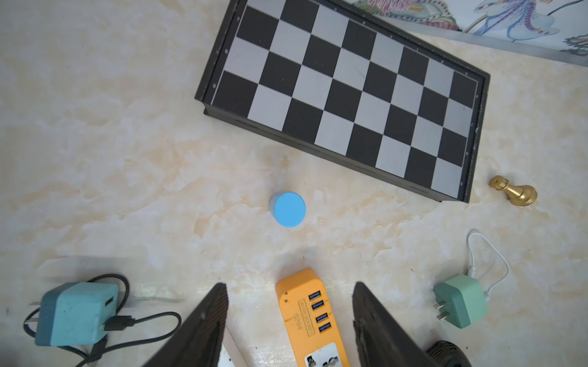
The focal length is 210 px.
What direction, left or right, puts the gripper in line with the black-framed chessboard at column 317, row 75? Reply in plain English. Right, that's it.
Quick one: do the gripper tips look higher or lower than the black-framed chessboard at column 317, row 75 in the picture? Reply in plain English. The gripper tips are lower in the picture.
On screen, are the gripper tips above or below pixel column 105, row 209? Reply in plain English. The gripper tips appear below pixel column 105, row 209 in the photo.
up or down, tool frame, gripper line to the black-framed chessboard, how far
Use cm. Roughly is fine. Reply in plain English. Looks like 8 cm up.
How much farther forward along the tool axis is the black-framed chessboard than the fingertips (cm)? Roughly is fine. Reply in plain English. Looks like 18 cm.
